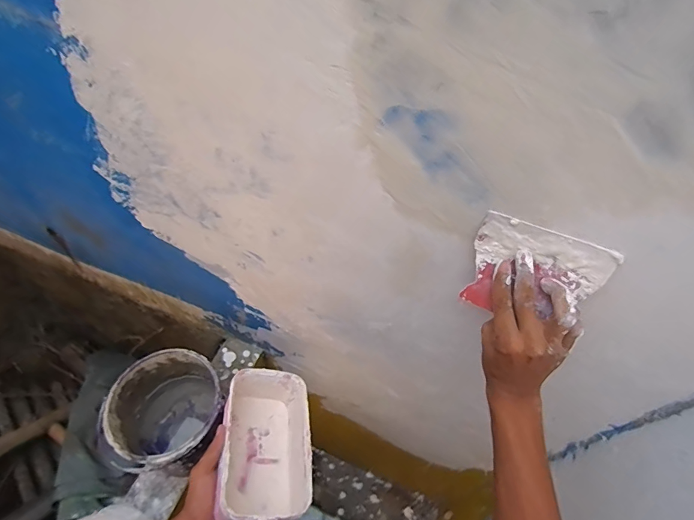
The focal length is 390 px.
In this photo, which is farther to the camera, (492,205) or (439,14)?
(492,205)

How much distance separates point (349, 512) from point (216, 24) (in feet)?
5.016

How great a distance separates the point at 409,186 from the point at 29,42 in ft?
1.570

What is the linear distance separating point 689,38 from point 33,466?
1566mm

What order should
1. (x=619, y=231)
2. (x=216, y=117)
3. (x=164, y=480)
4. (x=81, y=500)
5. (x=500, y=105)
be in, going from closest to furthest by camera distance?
1. (x=500, y=105)
2. (x=619, y=231)
3. (x=216, y=117)
4. (x=164, y=480)
5. (x=81, y=500)

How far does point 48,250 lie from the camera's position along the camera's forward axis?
0.990 meters

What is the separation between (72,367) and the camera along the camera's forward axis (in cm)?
138.5

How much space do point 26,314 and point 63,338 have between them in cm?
15.1

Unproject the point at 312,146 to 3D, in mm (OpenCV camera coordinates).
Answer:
(-36, -118, 411)

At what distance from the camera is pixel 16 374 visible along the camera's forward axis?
4.059 ft

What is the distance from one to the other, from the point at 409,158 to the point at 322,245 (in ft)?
0.674

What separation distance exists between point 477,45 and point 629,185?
0.539 ft

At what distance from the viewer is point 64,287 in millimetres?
1207

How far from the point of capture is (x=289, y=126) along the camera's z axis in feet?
1.327

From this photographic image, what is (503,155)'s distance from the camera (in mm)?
336

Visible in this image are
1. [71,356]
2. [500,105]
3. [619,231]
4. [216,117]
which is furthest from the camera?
[71,356]

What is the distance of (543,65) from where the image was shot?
0.274 m

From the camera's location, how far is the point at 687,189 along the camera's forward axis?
0.975 feet

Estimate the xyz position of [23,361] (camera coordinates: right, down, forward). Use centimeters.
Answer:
(-102.7, 32.3, 125.0)

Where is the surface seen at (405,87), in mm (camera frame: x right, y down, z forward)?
(48, -143, 326)

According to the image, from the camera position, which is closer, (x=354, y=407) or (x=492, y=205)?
(x=492, y=205)

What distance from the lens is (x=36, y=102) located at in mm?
550

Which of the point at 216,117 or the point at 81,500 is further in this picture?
the point at 81,500
